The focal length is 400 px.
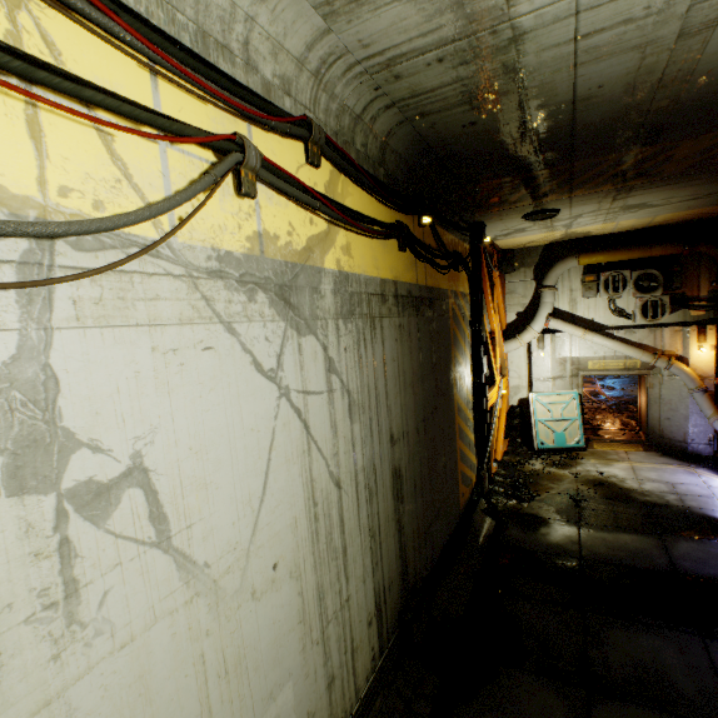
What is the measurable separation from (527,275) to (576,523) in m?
8.74

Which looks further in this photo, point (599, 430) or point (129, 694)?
point (599, 430)

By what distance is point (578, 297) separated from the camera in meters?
13.6

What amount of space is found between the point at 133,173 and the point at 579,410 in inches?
576

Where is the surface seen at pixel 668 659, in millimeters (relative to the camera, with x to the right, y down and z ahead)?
(4208, 4085, 5212)

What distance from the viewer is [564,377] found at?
551 inches

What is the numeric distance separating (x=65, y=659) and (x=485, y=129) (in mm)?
6137

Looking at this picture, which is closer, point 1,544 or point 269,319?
point 1,544

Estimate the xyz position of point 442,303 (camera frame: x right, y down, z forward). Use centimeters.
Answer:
(152, -100, 725)

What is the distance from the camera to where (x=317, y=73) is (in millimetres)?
3578

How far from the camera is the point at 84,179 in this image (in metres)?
1.96

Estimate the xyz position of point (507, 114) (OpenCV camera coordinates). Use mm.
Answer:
(1765, -2888, 4770)

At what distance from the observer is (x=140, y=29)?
2175 mm

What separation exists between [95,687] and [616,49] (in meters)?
6.00

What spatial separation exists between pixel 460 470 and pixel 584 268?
942 centimetres

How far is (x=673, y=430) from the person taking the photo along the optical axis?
41.3 ft

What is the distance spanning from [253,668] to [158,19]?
4.15 m

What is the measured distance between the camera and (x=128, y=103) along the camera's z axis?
2.02 meters

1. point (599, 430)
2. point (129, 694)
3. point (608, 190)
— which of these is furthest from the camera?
point (599, 430)

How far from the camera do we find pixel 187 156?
2486 mm

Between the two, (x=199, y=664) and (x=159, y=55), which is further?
(x=199, y=664)

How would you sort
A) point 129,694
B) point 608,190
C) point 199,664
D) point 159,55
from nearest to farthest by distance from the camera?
point 129,694 < point 159,55 < point 199,664 < point 608,190

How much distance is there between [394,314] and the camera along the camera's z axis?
527 cm
